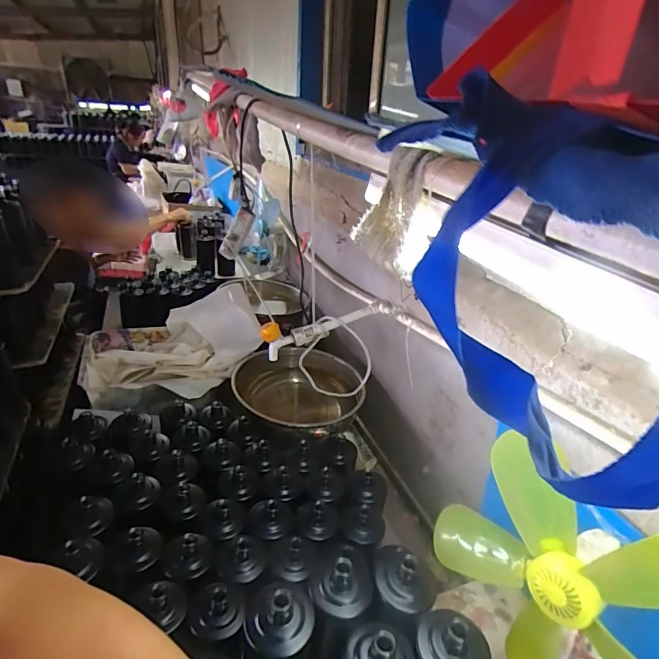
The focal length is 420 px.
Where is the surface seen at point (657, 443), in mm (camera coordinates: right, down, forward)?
(76, 27, 97)

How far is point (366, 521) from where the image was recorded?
715 millimetres

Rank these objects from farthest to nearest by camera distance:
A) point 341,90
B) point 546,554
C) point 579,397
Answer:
point 341,90 > point 579,397 > point 546,554

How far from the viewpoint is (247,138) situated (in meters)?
1.195

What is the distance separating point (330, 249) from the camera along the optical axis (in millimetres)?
1325

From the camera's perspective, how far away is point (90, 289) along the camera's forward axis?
186.0 cm

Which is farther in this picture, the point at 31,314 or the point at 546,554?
the point at 31,314

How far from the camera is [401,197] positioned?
1.403ft

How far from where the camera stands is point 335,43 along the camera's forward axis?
57.21 inches

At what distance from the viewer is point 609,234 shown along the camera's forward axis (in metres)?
0.252

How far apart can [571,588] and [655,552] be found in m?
0.093

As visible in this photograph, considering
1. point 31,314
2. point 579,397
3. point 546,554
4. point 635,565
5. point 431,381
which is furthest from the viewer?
point 31,314

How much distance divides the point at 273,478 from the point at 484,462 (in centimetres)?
39.0

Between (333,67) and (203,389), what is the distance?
125.9 cm

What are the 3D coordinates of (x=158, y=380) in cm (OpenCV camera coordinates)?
(-43.5, 13.0, 105.8)

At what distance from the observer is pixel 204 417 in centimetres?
93.5

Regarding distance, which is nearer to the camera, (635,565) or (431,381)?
(635,565)

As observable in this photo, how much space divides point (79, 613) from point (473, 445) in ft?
2.171

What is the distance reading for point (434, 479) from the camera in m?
0.916

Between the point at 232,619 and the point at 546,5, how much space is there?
0.708m

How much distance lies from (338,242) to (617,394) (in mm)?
900

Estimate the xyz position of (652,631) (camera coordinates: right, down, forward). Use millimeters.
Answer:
(366, 342, 472)

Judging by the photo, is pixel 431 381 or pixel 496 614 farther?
pixel 431 381
